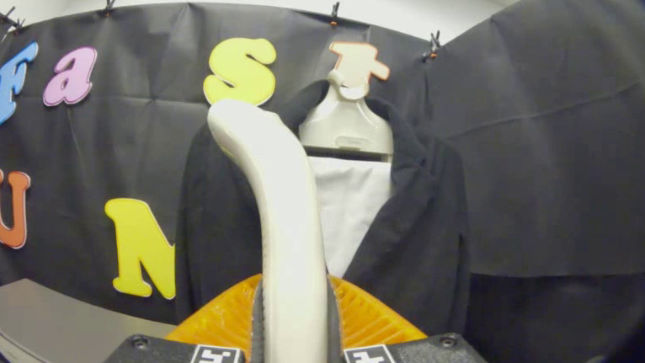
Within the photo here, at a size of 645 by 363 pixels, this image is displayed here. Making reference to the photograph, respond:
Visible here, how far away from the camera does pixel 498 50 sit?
0.479 m

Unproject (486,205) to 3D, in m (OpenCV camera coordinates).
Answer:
(0.365, 0.065, 0.520)

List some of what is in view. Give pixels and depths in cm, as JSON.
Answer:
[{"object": "dark jacket", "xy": [418, 241], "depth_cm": 31.4}, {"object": "cream-white garment steamer", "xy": [284, 232], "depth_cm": 11.7}, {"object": "pale mannequin torso", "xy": [347, 127], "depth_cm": 34.8}]

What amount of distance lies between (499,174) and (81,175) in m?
0.990

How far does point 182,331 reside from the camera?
0.076m

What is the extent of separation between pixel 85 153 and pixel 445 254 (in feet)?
2.612

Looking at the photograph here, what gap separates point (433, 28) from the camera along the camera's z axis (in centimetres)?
83.7

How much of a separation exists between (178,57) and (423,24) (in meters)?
0.892

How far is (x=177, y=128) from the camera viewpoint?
56.5 centimetres

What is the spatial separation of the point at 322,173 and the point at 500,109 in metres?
0.484

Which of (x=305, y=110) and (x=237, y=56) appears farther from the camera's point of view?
(x=237, y=56)

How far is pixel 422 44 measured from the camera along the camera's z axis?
81.5 cm

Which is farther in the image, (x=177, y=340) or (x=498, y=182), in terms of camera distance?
(x=498, y=182)

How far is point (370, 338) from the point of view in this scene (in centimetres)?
8.1

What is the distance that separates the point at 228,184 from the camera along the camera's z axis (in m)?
0.285

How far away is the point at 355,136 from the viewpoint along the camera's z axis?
1.136 feet

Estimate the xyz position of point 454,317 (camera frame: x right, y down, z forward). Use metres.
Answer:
(0.194, 0.227, 0.307)

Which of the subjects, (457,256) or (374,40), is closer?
(457,256)
